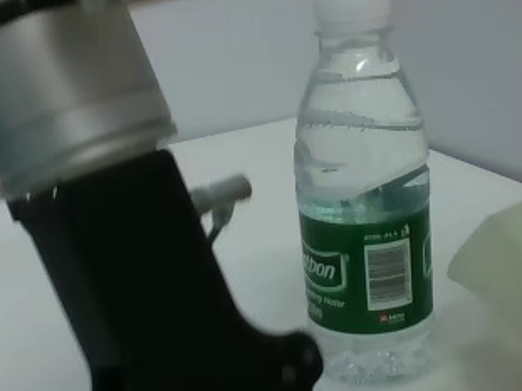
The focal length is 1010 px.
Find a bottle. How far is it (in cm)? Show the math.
Position in the image: (360, 146)
Edges: (297, 187), (428, 179)
Size in pixels = sqrt((428 - 297)^2 + (187 - 179)^2) = 131 px
True size: about 5.7 cm
Depth = focal length * true size / size in pixels = 1010 * 5.7 / 131 = 43.9 cm
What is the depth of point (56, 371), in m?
0.508
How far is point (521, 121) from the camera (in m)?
0.707
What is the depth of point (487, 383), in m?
0.460
